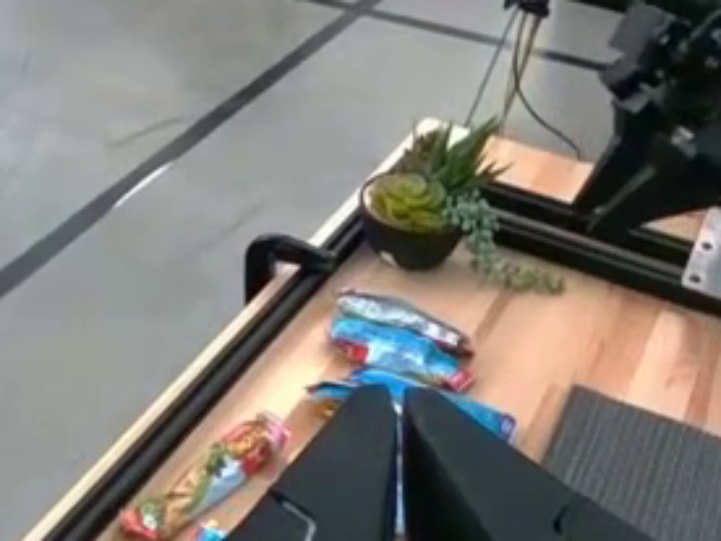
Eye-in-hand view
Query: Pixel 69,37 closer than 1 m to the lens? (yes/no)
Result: No.
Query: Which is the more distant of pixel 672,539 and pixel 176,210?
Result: Pixel 176,210.
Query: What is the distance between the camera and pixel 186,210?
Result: 2.24 m.
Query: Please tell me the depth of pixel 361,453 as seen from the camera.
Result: 0.08 m.
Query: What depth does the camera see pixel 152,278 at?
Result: 2.03 m.
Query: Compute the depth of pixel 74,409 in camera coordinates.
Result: 1.71 m.
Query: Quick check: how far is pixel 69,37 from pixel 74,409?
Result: 1.76 m.
